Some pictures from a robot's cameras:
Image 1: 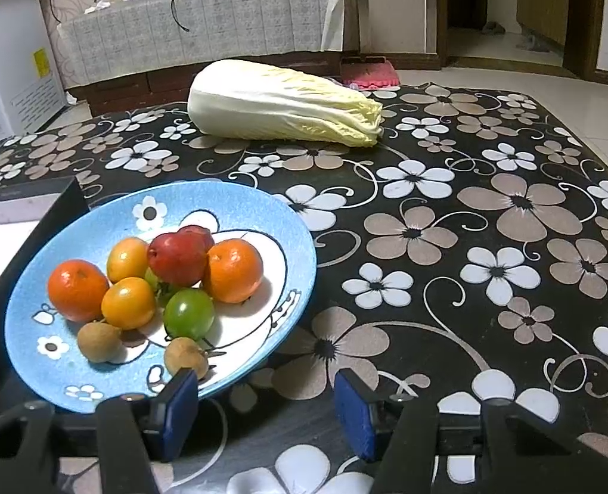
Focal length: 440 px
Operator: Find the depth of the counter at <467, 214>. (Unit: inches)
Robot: around 13.7 inches
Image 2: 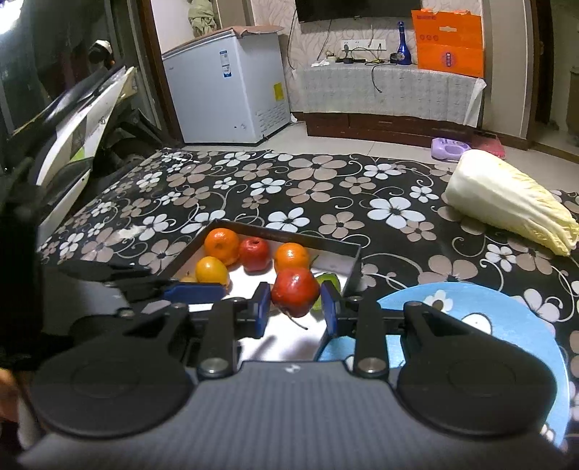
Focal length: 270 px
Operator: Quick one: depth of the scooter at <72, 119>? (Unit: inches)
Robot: around 30.1 inches
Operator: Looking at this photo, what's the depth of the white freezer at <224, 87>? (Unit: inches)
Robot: around 65.9 inches
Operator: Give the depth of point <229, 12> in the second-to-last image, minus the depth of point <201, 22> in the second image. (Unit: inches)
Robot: -9.9 inches
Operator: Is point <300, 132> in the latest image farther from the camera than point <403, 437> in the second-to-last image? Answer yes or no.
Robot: yes
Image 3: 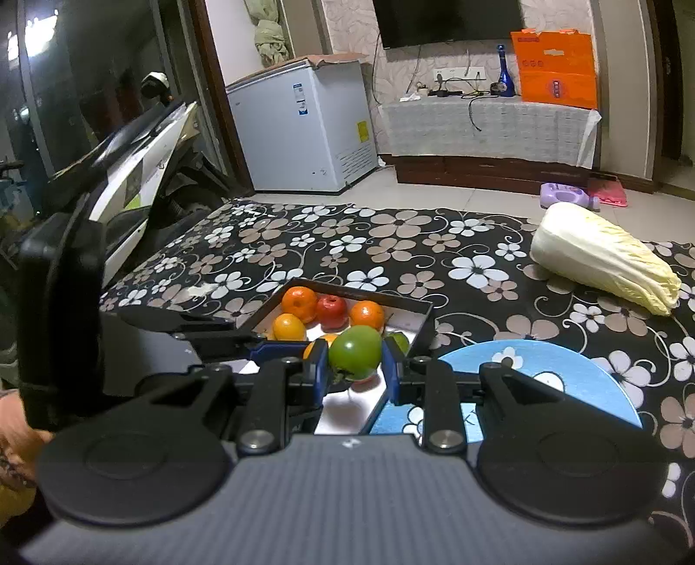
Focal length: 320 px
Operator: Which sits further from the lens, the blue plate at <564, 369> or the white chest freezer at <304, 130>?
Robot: the white chest freezer
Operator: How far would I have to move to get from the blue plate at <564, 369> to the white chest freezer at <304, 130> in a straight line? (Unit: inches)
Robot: around 75.6 inches
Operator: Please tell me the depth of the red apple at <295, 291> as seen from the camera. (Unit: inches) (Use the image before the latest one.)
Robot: around 5.5 inches
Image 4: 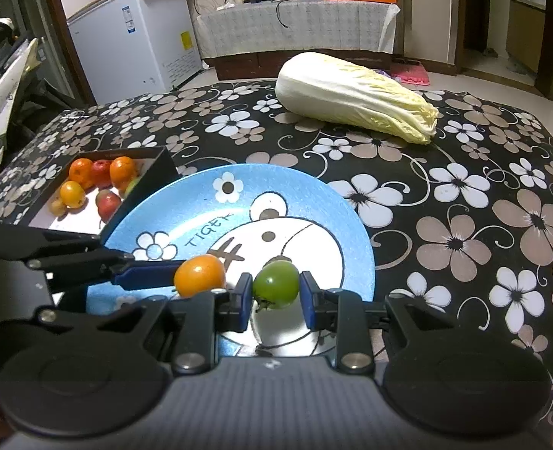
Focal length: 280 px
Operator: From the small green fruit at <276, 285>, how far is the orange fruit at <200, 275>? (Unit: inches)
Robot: around 2.1 inches
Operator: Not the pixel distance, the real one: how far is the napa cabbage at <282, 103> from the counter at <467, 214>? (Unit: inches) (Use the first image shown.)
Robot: around 8.1 inches
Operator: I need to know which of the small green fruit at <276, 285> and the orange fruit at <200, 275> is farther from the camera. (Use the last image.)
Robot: the orange fruit
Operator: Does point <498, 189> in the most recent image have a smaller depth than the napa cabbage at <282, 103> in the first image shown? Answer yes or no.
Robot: yes
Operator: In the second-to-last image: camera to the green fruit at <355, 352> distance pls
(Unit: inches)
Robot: around 5.4 inches
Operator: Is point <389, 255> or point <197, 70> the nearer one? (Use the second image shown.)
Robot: point <389, 255>
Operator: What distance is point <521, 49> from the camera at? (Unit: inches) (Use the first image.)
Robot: around 99.6 inches
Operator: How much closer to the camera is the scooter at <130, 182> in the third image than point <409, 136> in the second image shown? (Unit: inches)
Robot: 22.9 inches
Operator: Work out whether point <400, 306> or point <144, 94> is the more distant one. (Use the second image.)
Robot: point <144, 94>
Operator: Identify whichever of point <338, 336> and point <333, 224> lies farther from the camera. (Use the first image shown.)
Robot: point <333, 224>
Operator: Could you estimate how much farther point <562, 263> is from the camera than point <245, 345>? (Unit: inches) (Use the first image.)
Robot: around 1.9 inches
